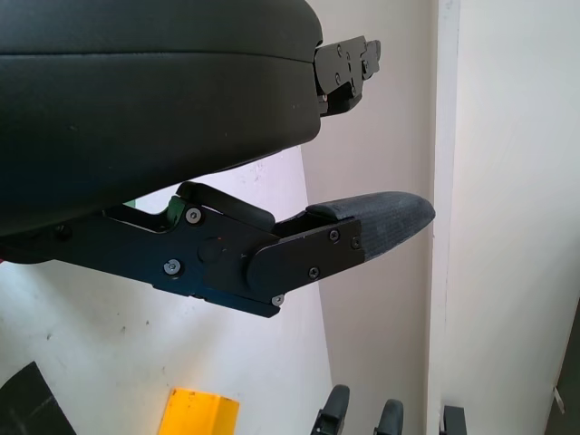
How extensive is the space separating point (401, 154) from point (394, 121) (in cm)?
6.0

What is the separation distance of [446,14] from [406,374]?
2.536 ft

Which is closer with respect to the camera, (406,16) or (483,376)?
(406,16)

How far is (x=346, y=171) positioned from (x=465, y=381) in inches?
24.75

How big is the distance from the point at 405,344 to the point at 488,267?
0.257 meters

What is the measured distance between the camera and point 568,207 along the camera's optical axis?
668mm

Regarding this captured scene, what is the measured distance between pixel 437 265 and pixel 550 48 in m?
0.418

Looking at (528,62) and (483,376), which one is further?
(483,376)

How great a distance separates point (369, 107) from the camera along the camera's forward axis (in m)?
0.625

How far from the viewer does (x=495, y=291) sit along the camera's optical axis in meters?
0.762

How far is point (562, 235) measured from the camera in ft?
2.265

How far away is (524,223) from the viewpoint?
2.272 ft

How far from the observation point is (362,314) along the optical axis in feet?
2.662

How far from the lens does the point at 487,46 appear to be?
58.6cm

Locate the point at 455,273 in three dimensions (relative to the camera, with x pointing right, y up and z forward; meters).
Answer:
(0.356, -0.127, 0.759)

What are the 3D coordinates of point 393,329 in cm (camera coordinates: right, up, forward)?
(24.0, -26.5, 81.5)

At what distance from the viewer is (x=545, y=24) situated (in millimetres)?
560

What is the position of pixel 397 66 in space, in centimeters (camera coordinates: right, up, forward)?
(18.0, 24.6, 59.0)

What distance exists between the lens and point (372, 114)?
2.063ft

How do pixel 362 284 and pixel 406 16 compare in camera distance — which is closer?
pixel 406 16

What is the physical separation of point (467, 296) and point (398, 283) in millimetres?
162
